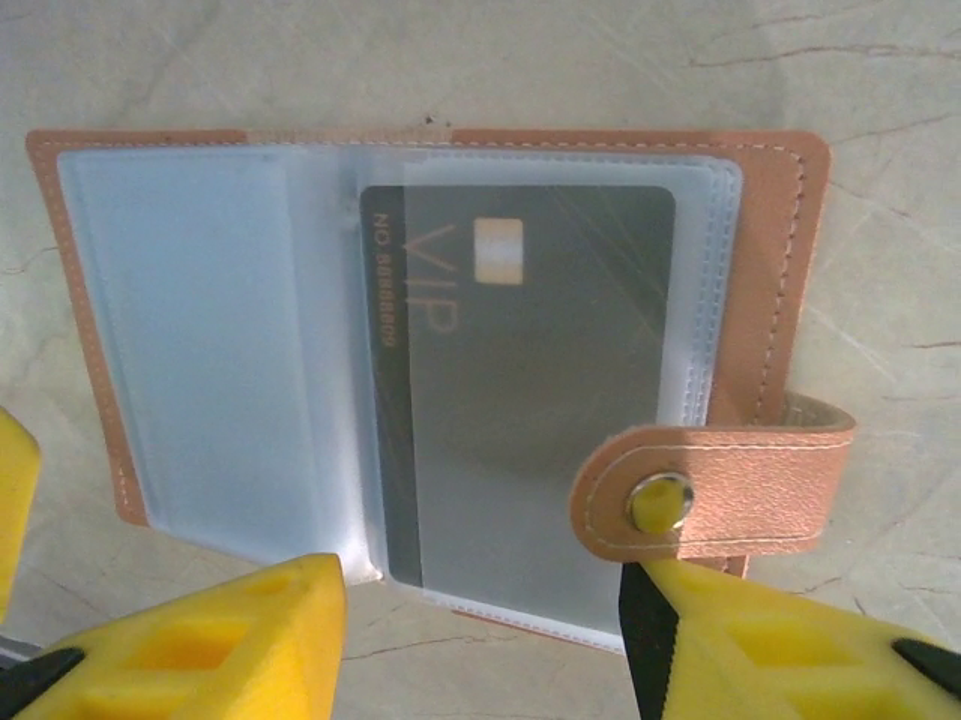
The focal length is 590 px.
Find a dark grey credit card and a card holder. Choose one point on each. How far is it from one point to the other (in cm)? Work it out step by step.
Dark grey credit card: at (518, 299), depth ~ 10.1 cm
Card holder: at (212, 243), depth ~ 11.5 cm
Difference in the image plane ~ 6.0 cm
Depth difference = 11.5 - 10.1 = 1.4 cm
Distance = sqrt(difference in the image plane**2 + depth difference**2) = sqrt(6.0**2 + 1.4**2) = 6.2 cm
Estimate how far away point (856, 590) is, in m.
0.11
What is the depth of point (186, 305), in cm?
12.3
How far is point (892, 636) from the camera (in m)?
0.06
